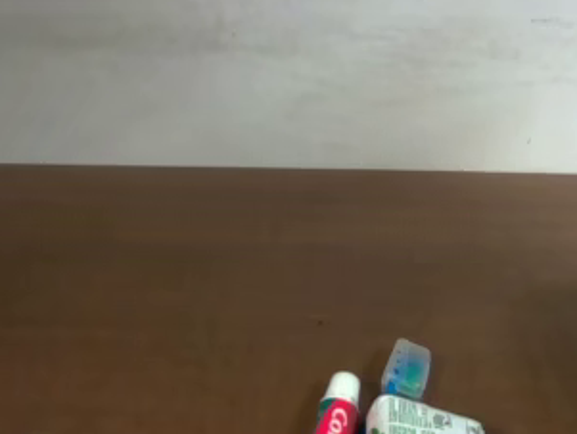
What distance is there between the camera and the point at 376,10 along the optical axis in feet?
1.814

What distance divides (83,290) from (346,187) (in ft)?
0.829

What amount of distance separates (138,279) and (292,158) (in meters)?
0.227

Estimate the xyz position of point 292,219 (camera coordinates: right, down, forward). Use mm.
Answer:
(5, 3, 537)

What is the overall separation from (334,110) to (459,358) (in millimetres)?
307

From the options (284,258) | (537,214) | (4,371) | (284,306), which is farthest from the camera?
(537,214)

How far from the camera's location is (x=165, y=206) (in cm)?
57.0

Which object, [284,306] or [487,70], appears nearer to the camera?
[284,306]

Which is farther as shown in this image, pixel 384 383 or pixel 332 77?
pixel 332 77

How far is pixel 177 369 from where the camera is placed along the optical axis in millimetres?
370

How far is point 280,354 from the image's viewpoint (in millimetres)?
377

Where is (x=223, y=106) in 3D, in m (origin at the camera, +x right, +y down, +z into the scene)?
(-0.060, -0.105, 0.614)

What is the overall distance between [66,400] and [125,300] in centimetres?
9.6

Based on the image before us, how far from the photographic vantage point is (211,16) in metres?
0.577

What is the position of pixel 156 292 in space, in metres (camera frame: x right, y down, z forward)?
(-0.091, 0.053, 0.446)

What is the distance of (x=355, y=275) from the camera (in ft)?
1.486

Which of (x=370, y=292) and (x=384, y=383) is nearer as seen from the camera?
(x=384, y=383)

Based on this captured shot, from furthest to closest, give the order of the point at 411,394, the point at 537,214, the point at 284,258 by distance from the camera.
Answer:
the point at 537,214 > the point at 284,258 > the point at 411,394

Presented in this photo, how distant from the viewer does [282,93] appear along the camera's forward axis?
0.600 m

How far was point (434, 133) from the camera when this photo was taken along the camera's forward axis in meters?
0.599

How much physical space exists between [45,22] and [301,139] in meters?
0.253

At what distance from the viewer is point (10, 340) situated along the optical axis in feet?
1.329

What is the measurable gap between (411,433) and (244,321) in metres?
0.172
